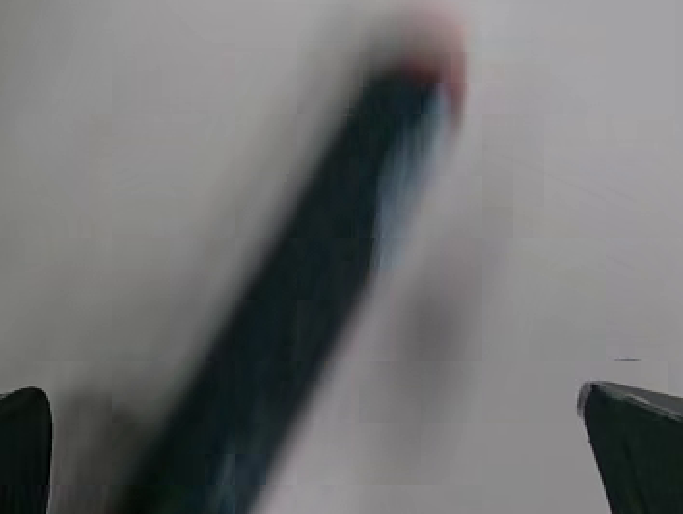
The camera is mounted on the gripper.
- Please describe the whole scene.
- A blurred, dark, elongated object with a reddish end and a pale bluish patch runs diagonally across a plain greyish background. The dark tips of what appear to be gripper fingers are visible at the lower left and lower right edges.
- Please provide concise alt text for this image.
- A blurred dark elongated object with a reddish end against a plain grey surface, with dark gripper tips at the lower corners.
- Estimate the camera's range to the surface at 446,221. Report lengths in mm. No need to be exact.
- 139 millimetres
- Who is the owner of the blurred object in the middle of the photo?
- The photo does not show who owns that object.
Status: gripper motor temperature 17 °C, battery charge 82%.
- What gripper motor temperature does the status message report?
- The status message reports a gripper motor temperature of 17 °C.
